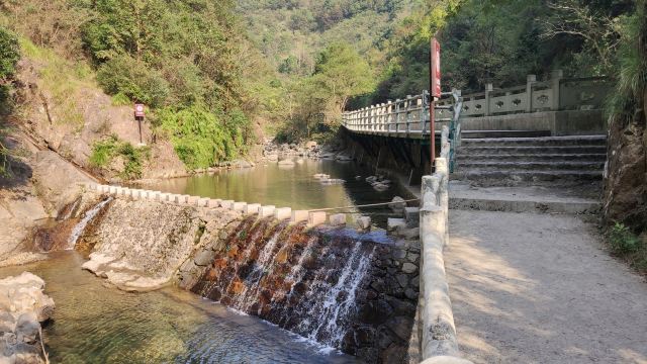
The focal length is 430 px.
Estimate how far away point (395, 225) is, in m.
8.359
